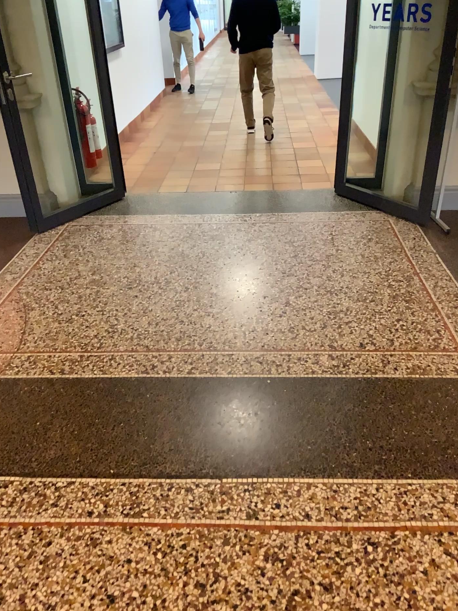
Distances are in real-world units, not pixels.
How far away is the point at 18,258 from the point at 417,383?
8.61 feet

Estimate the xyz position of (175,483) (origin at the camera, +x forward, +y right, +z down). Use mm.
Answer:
(1772, -182, 602)

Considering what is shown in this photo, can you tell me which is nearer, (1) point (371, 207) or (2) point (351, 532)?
(2) point (351, 532)

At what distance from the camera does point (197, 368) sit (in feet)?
7.72

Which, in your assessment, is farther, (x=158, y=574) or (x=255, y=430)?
(x=255, y=430)

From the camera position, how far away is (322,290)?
116 inches

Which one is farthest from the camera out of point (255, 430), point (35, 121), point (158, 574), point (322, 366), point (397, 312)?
point (35, 121)

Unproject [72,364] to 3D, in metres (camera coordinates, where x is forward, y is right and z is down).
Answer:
(2.42, -0.73, 0.27)

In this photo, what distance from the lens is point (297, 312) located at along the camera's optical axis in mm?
2740

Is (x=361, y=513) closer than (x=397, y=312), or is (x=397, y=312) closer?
(x=361, y=513)

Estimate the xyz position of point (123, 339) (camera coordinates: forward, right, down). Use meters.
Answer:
(2.57, -0.52, 0.17)

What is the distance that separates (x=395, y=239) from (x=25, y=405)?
2.53 meters

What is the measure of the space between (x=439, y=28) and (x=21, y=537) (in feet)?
11.2

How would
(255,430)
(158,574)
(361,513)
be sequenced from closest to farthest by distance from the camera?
(158,574) < (361,513) < (255,430)

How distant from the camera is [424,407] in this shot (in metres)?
2.07

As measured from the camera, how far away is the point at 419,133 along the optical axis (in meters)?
3.72

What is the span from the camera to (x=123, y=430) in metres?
2.03

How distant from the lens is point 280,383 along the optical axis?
2252 mm

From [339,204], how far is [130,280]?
1.88m

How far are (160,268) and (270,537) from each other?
197 centimetres

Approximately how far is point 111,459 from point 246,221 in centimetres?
237

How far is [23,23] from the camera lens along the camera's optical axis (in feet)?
11.5

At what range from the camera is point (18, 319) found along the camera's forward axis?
2.78 meters
